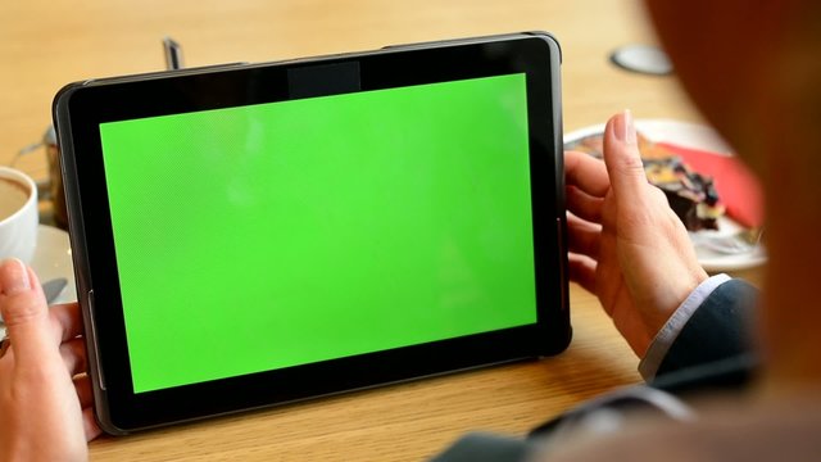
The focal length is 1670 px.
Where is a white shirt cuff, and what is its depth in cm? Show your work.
Location: (676, 325)
Endpoints: (640, 372), (721, 273)
Apparent size = √((721 - 640)² + (372 - 273)²) = 128 px
True size ≈ 6.8 cm
Distance from the camera = focal length × true size / apparent size = 1670 × 6.8 / 128 = 88.7 cm
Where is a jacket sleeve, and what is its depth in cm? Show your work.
Location: (715, 329)
Endpoints: (657, 376), (756, 289)
Apparent size = √((756 - 657)² + (376 - 289)²) = 132 px
True size ≈ 6.9 cm
Distance from the camera = focal length × true size / apparent size = 1670 × 6.9 / 132 = 87.3 cm
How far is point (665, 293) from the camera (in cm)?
91.2
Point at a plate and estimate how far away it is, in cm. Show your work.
Location: (695, 143)
Endpoints: (644, 119), (749, 266)
Apparent size = √((749 - 644)² + (266 - 119)²) = 181 px
True size ≈ 11.7 cm
Distance from the camera = focal length × true size / apparent size = 1670 × 11.7 / 181 = 108.0 cm
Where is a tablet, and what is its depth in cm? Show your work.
Location: (316, 222)
Endpoints: (77, 268), (562, 176)
Apparent size = √((562 - 77)² + (268 - 176)²) = 494 px
True size ≈ 26.3 cm
Distance from the camera = focal length × true size / apparent size = 1670 × 26.3 / 494 = 88.9 cm
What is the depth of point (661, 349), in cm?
89.0
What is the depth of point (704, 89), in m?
0.61
